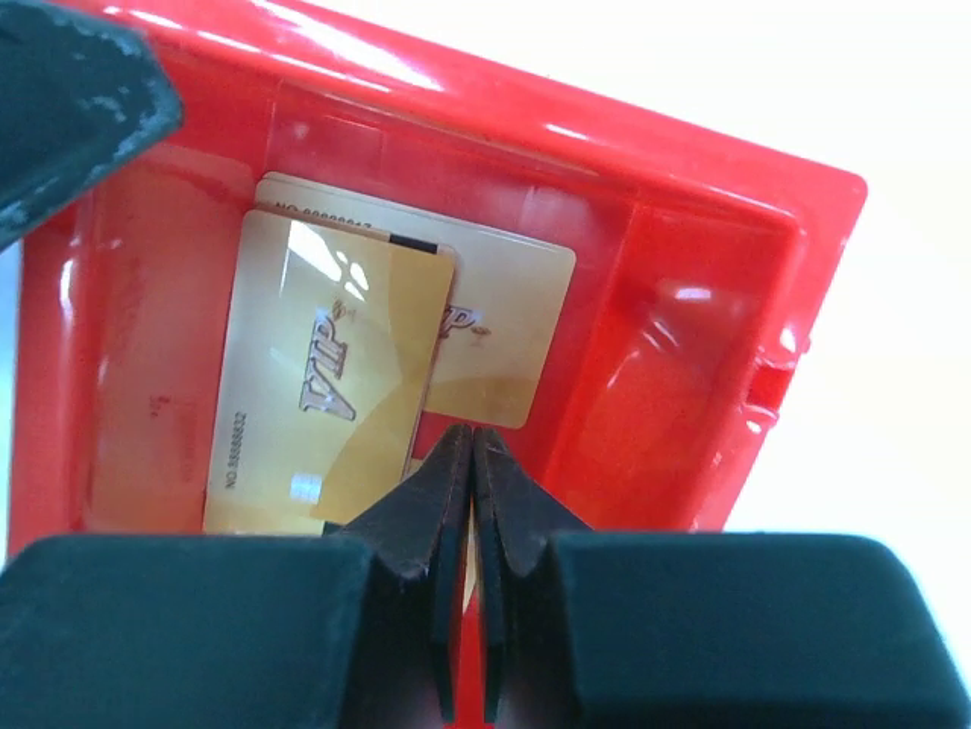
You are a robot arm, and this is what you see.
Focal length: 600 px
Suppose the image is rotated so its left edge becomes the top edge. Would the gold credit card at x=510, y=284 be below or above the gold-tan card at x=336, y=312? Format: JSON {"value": "below"}
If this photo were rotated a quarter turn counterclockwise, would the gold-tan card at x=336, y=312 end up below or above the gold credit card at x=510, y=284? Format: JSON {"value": "below"}
